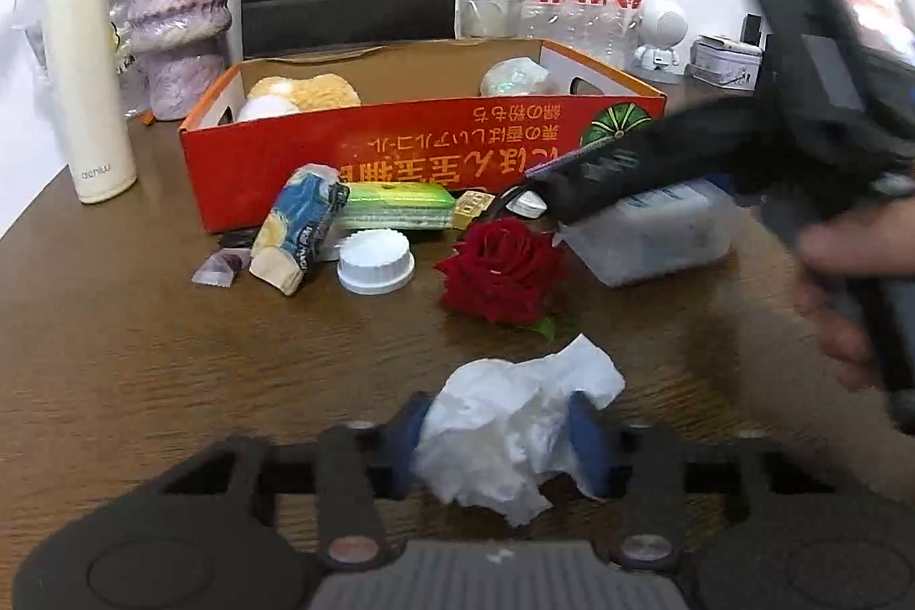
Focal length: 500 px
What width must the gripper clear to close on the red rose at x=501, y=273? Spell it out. Two inches.
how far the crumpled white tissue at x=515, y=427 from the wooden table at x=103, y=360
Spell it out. Eight inches.
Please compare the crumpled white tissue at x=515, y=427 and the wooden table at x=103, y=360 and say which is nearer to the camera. The crumpled white tissue.
